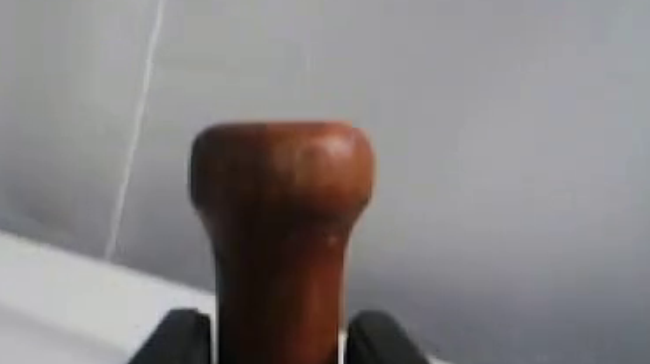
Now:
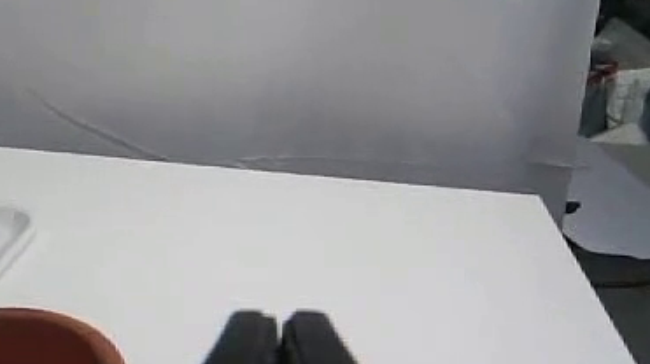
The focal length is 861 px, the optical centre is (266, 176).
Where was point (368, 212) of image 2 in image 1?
out of view
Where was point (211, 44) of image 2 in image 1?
[513, 230]
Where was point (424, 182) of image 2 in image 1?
out of view
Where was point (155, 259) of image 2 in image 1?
out of view
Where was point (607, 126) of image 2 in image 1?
out of view
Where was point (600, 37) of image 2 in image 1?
out of view
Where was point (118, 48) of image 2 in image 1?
[398, 214]
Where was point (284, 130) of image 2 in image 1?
[589, 350]
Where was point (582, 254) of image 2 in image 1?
out of view
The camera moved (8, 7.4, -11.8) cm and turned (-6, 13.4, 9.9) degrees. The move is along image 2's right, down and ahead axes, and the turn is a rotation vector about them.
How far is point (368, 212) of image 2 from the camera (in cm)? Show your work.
Same point in image 1: out of view, so can't triangulate
Depth by eye ≈ 68.4 cm
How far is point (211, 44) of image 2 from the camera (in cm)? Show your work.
Same point in image 1: (513, 230)
Lens distortion: small
Without the rotation = (513, 230) rotated by (6, -13.4, -9.9) degrees = (304, 115)
Shift in x = 304 - 211 = 93 px
Pixels from centre = 304 - 266 = 38 px
Depth = (focal length × move right - pixels from centre × move ahead) / shift = (861 × 8 - 38 × (-11.8)) / 93 = (6888 - (-448.4)) / 93 = 7336.4 / 93 = 78.9 cm
